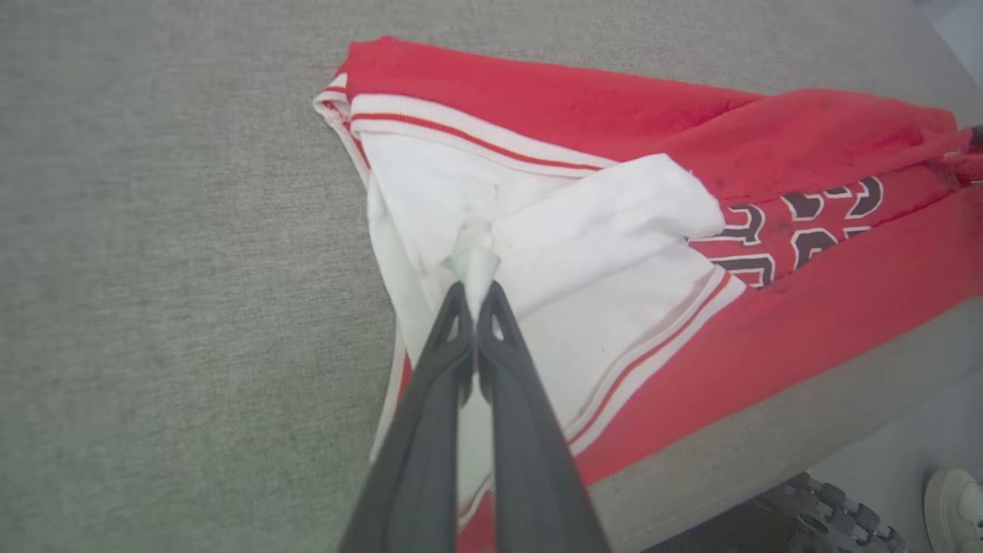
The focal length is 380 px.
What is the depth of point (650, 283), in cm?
16.8
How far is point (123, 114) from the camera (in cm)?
14.1
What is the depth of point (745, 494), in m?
0.175
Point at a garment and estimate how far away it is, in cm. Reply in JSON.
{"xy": [660, 193], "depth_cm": 16.5}
